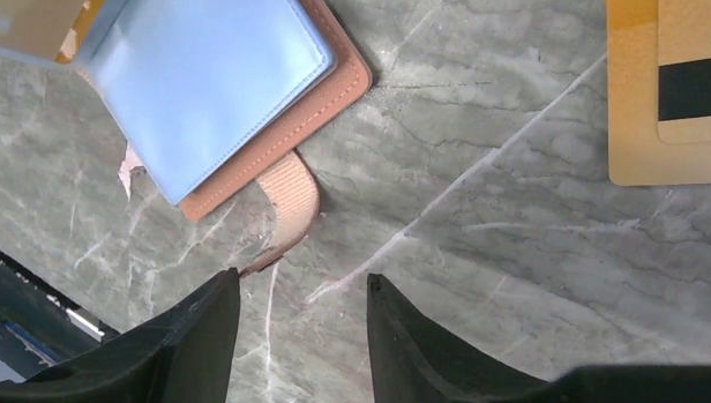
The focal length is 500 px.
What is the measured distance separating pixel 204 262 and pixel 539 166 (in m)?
0.147

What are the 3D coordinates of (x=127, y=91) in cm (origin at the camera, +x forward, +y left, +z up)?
(17.7, 8.3, 4.0)

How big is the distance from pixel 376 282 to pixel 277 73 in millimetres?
68

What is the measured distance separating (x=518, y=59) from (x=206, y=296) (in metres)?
0.098

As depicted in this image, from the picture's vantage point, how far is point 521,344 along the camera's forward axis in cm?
17.0

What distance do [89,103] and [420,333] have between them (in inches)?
7.14

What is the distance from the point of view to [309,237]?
0.617 feet

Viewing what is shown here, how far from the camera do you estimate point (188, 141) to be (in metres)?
0.173

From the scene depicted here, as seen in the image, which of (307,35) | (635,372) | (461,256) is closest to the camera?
(635,372)

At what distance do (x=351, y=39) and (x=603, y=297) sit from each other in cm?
10.6

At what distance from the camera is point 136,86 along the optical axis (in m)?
0.174

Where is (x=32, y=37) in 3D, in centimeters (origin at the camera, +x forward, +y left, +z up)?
(15.6, 10.5, 5.3)

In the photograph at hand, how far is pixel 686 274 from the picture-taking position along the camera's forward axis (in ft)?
0.456

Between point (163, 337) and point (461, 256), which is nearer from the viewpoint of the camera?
point (163, 337)

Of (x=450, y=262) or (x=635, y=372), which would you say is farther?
(x=450, y=262)

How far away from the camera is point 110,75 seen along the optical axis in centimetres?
17.8

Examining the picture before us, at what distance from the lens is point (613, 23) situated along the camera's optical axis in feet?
0.384

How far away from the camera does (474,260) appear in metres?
0.164

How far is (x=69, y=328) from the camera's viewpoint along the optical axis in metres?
0.305

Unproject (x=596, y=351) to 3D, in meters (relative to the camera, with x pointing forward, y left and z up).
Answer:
(0.160, -0.075, -0.047)

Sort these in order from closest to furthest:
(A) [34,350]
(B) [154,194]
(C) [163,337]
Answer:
1. (C) [163,337]
2. (B) [154,194]
3. (A) [34,350]

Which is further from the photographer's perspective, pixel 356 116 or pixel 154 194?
pixel 154 194

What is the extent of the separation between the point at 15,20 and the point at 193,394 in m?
0.133
